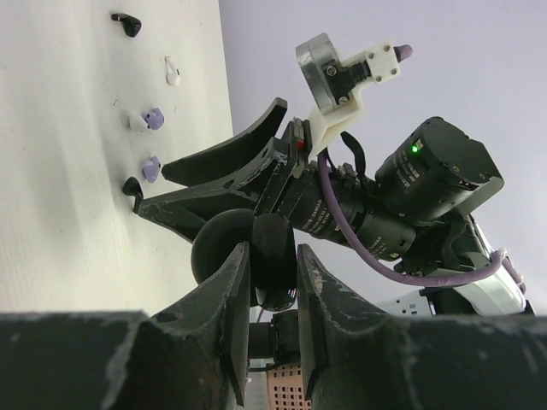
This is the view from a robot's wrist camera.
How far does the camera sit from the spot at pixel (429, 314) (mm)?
About 481 mm.
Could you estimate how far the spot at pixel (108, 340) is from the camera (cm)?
About 3.2 cm.
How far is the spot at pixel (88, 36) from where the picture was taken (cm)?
Depth: 23.3 cm.
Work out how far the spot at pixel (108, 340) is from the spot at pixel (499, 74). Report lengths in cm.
Around 95.0 cm, point to point.
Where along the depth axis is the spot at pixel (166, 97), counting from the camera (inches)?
Approximately 14.6 in.
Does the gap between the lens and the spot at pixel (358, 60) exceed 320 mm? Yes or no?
no
